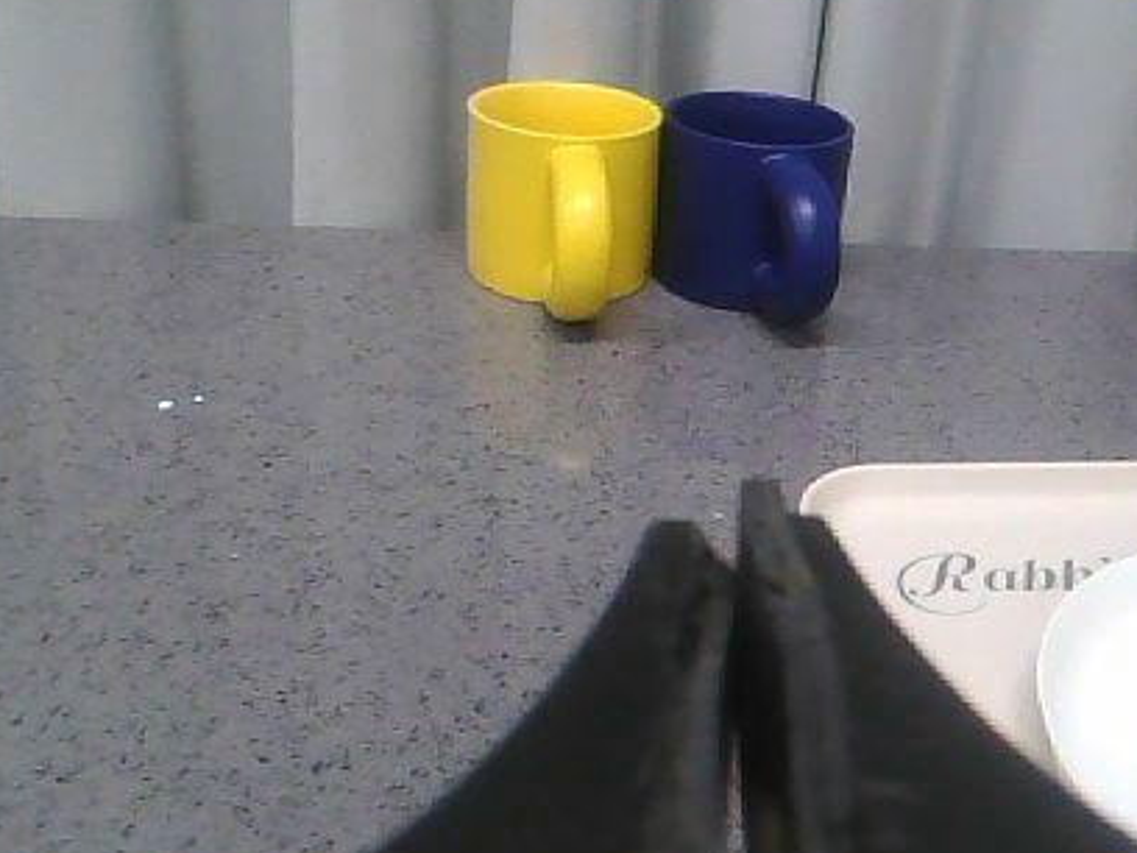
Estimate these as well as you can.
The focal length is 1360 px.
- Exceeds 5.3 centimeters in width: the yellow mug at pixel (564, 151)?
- Yes
